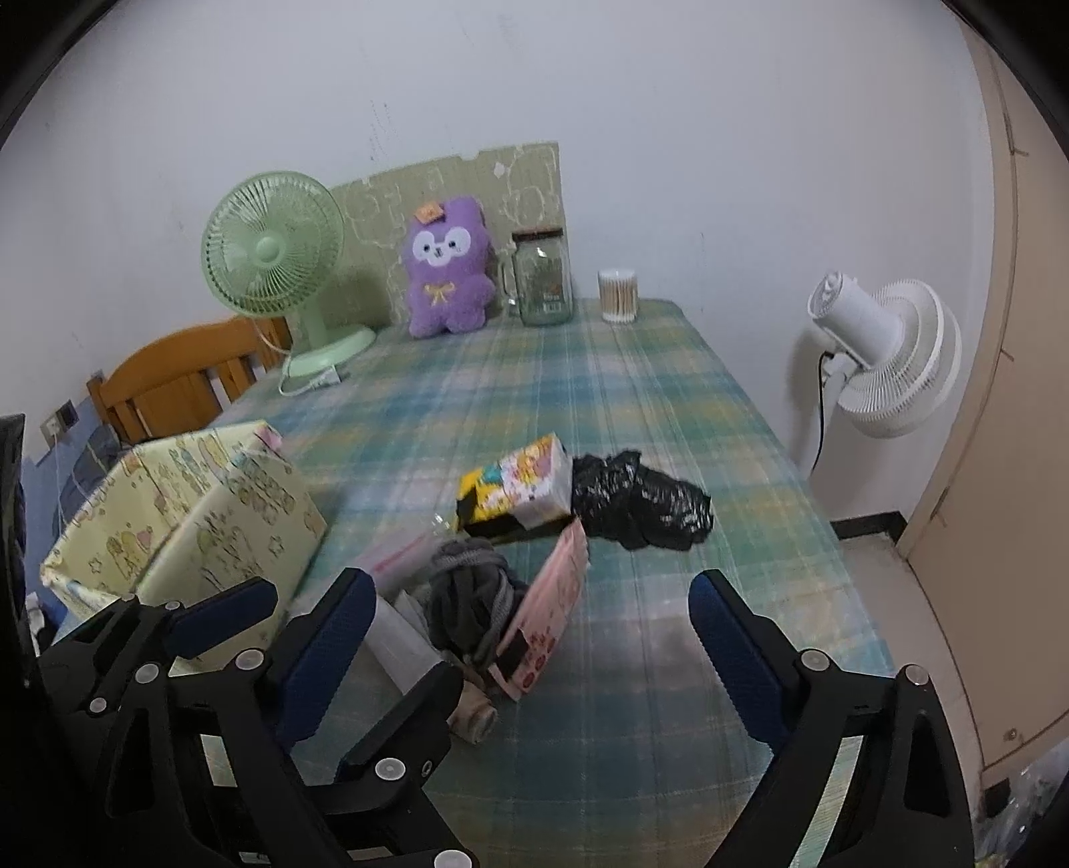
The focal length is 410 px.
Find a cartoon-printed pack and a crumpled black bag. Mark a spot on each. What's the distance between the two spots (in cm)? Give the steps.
Cartoon-printed pack: pixel (522, 487), depth ≈ 23.4 cm
Crumpled black bag: pixel (642, 507), depth ≈ 22.7 cm
Gap in the image plane ≈ 6.9 cm
Depth gap = 23.4 - 22.7 = 0.7 cm
Straight-line distance = sqrt(gap in the image plane^2 + depth gap^2) = sqrt(6.9^2 + 0.7^2) = 6.9 cm
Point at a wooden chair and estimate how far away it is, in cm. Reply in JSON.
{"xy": [181, 380], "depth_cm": 73.4}
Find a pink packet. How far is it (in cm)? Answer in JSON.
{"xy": [548, 608], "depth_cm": 18.3}
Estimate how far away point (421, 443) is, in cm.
36.3
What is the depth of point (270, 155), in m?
0.479
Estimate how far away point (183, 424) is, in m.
0.811
